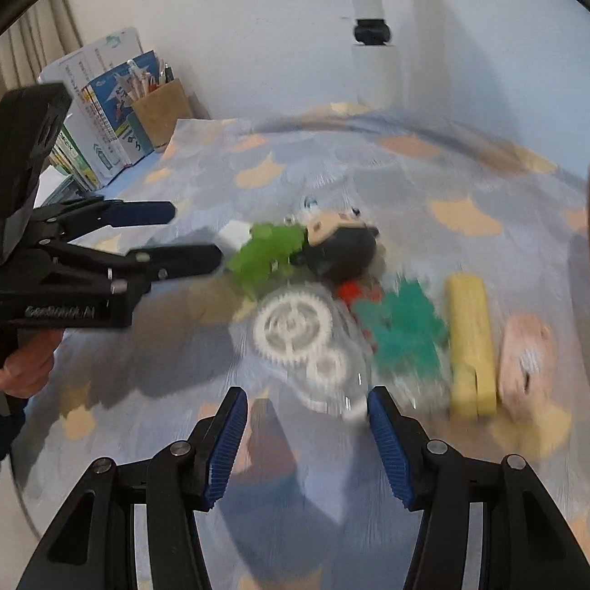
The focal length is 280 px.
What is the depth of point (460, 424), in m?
0.107
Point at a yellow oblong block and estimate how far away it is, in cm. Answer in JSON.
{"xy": [472, 341], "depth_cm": 11.6}
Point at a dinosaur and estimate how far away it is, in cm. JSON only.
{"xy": [266, 258], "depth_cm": 14.5}
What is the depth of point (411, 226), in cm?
17.4
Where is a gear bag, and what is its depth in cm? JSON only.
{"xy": [302, 336], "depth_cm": 13.6}
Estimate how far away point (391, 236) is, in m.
0.172
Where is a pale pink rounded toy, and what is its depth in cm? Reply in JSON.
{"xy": [526, 349], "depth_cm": 10.7}
